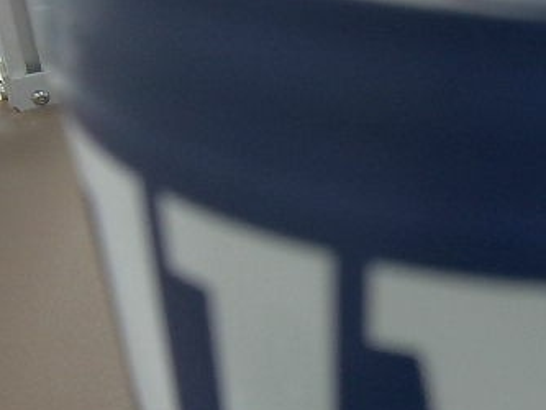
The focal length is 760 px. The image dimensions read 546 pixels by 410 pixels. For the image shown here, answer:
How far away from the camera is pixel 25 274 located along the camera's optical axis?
0.363 m

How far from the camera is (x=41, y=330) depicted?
331mm

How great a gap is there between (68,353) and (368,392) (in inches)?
7.24

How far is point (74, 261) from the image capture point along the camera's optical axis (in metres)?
0.369

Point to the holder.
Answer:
(382, 294)

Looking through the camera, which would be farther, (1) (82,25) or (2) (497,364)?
(1) (82,25)

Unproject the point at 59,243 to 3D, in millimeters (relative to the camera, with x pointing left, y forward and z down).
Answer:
(101, 381, 18)

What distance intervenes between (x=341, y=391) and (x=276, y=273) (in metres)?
0.031

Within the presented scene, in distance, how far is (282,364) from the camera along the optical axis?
17.8cm

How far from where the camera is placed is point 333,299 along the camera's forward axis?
17.3cm

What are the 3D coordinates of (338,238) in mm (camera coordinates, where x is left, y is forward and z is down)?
(-15, 174, 8)

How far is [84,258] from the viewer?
371mm

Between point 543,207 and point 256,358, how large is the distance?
76 mm

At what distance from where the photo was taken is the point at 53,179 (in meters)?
0.429

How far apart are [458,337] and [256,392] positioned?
0.051 m

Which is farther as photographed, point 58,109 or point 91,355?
point 58,109

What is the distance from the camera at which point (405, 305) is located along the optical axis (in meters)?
0.167
